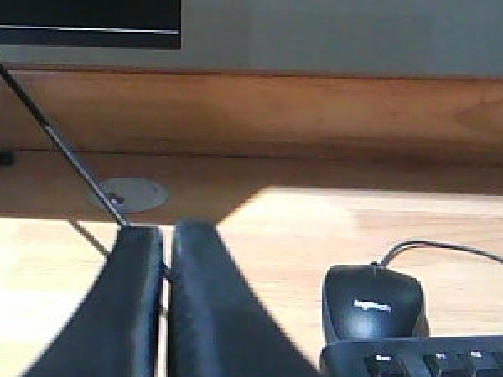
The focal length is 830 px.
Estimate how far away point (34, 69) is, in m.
0.76
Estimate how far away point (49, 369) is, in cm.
8.0
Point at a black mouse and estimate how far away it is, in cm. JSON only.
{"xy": [376, 299], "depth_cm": 48.9}
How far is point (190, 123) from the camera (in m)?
0.76
